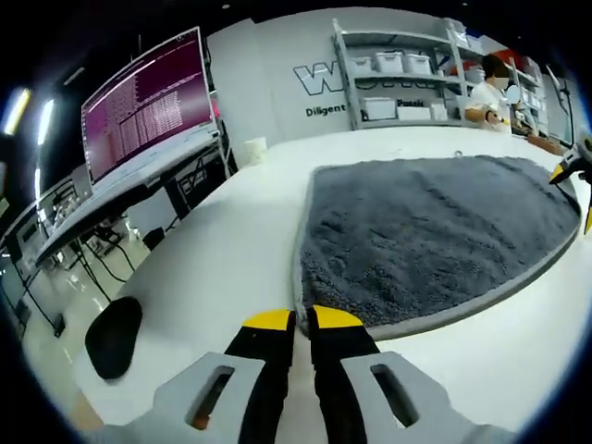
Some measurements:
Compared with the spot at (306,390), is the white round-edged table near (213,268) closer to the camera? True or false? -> False
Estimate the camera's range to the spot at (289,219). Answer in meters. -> 0.245 m.
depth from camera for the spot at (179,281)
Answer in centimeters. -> I'd estimate 18.2 cm.
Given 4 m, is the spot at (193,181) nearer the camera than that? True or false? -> True
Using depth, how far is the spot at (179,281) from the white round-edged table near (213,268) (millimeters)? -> That's roughly 45 mm.
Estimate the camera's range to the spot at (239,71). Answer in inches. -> Estimated at 76.1 in.
